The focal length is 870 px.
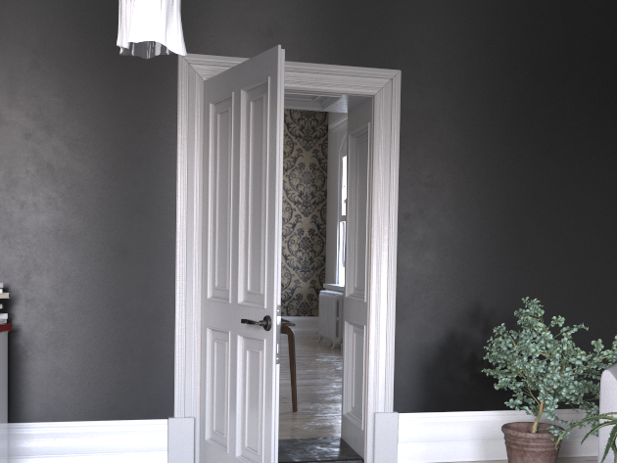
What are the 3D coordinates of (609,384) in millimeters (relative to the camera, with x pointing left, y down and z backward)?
(-1502, 759, -4216)

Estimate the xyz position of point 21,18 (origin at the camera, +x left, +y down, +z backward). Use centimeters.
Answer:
(164, -121, -517)

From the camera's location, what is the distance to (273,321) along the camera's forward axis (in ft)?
14.3

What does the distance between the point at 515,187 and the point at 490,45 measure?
0.94 m

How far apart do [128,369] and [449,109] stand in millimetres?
2608

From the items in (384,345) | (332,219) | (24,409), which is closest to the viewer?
(24,409)

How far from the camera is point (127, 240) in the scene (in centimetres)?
525

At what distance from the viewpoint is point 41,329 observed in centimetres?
514

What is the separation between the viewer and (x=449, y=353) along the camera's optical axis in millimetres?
5641

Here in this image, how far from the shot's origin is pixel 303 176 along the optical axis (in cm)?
1472

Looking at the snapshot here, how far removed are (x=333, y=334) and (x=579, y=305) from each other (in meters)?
6.92

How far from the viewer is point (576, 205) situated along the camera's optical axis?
5.85 m

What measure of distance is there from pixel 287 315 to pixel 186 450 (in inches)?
369

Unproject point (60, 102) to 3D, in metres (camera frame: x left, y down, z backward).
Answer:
(1.44, -0.74, -5.20)

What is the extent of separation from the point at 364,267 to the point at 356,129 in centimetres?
94

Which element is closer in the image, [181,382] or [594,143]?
[181,382]

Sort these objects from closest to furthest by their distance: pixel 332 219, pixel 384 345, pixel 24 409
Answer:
pixel 24 409
pixel 384 345
pixel 332 219

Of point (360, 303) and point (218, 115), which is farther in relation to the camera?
point (360, 303)

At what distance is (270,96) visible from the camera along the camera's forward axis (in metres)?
4.47

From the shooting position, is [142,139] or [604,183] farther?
[604,183]

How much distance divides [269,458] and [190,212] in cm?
167

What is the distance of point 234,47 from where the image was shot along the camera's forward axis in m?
5.41

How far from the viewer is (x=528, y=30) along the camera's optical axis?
19.0 feet
